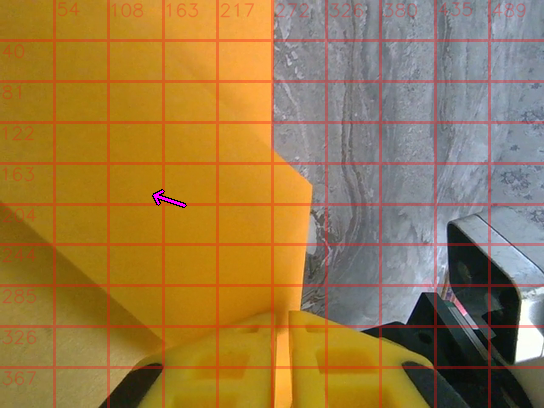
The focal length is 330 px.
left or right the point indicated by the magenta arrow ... left
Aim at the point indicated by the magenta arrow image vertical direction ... up
